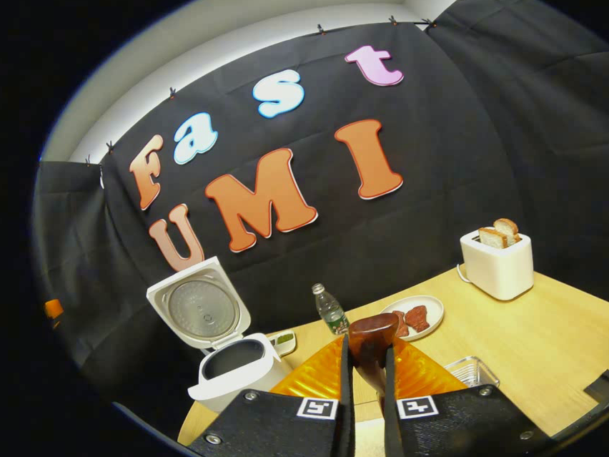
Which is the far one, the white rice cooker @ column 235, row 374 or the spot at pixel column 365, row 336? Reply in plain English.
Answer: The white rice cooker @ column 235, row 374, by depth.
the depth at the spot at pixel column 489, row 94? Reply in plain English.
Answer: Somewhere near 538 millimeters.
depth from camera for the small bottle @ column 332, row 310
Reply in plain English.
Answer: Roughly 585 millimeters from the viewpoint.
